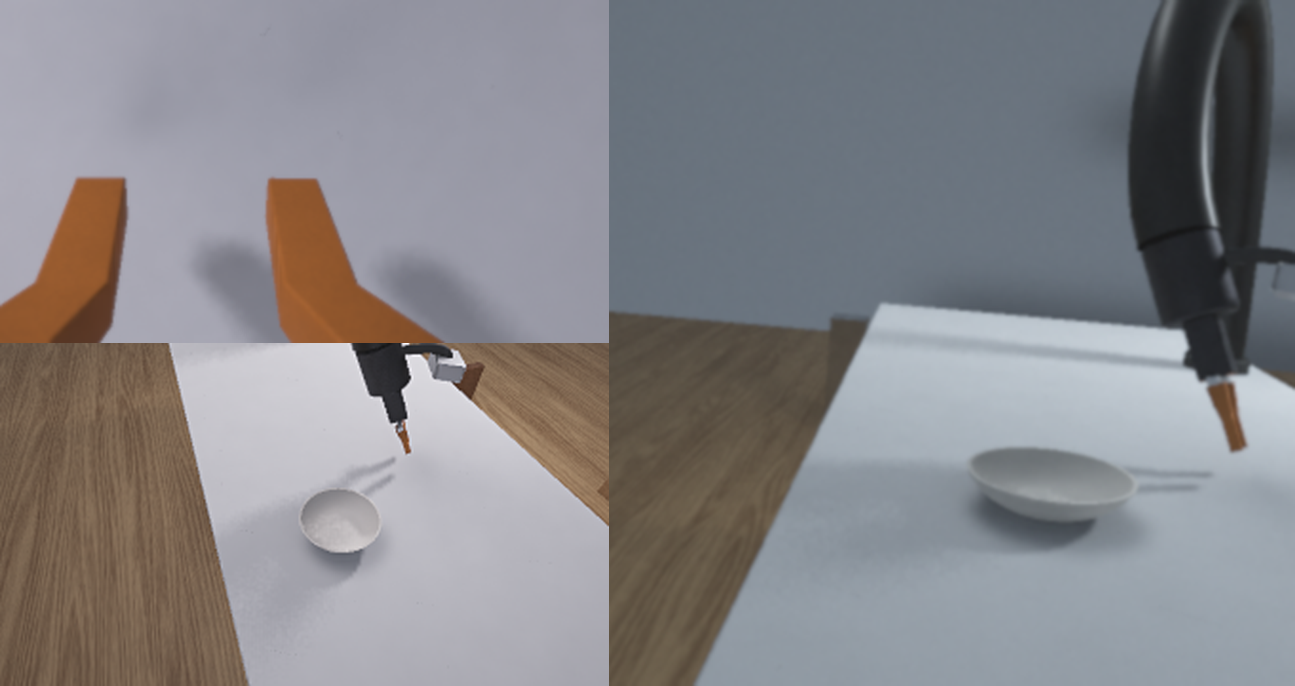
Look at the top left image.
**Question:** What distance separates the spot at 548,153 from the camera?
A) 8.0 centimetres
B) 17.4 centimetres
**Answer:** B) 17.4 centimetres

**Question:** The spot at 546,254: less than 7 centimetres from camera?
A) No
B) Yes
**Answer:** A) No

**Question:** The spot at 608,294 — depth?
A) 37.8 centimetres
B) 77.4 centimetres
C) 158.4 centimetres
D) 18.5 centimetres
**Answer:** D) 18.5 centimetres

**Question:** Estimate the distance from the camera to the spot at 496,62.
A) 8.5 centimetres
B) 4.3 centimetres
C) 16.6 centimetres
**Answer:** C) 16.6 centimetres

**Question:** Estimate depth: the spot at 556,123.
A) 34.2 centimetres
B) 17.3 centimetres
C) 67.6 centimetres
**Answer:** B) 17.3 centimetres

